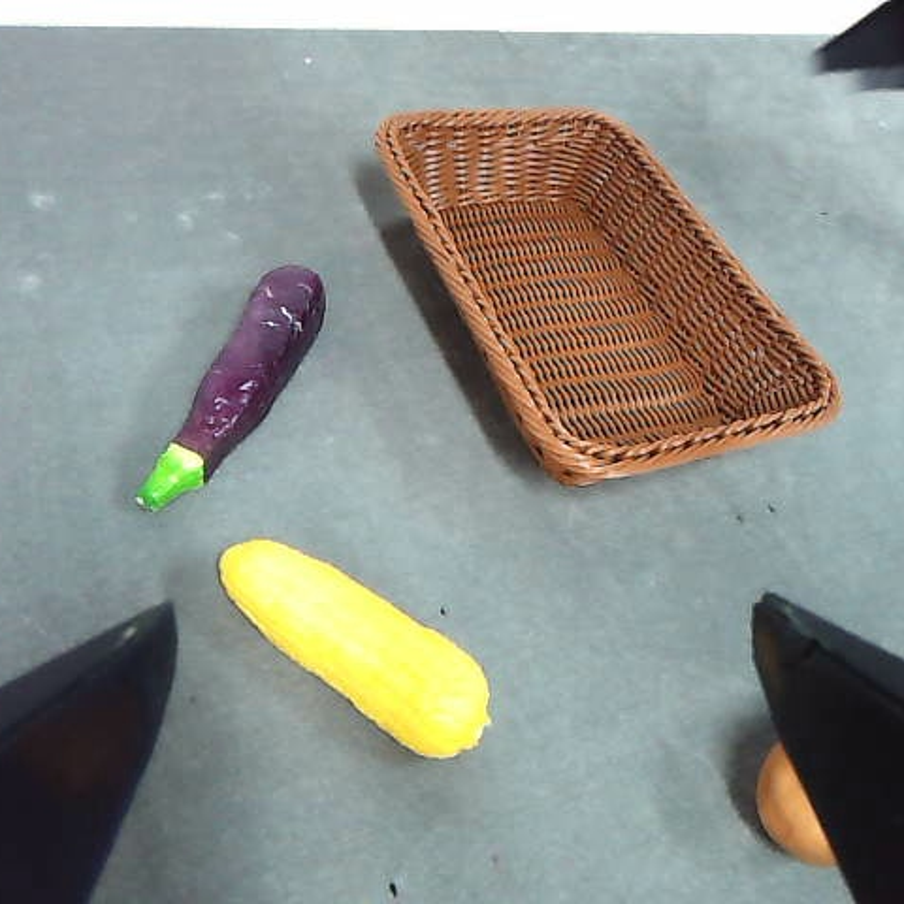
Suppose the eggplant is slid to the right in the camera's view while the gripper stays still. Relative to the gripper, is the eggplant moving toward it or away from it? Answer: toward it
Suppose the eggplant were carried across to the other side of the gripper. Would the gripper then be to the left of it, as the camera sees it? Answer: yes
